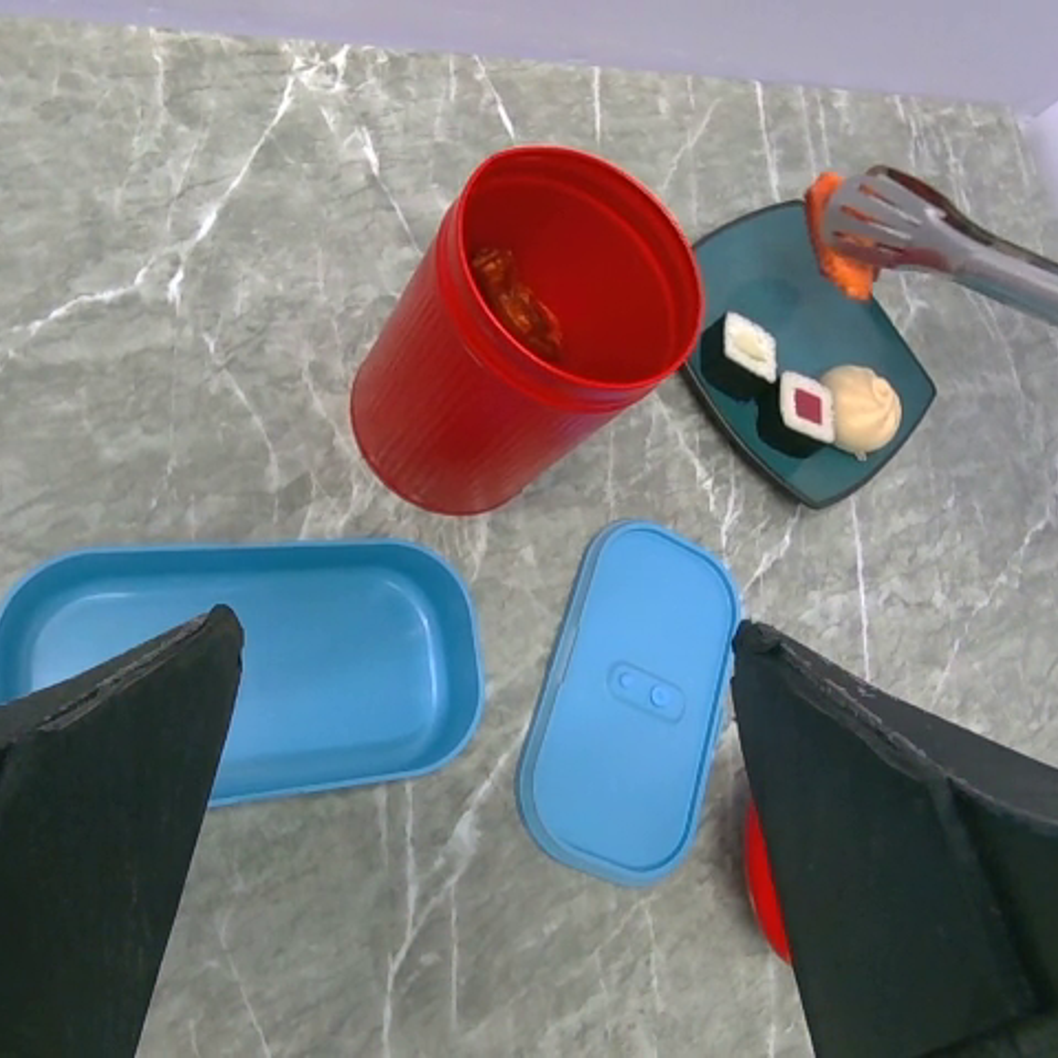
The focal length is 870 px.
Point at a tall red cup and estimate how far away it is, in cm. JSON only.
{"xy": [459, 408], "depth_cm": 34.8}
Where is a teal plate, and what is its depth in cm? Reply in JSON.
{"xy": [757, 263], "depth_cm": 57.0}
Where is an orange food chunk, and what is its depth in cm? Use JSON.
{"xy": [856, 276], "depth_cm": 50.5}
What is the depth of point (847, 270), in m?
0.51
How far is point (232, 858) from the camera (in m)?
0.36
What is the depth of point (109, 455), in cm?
38.2
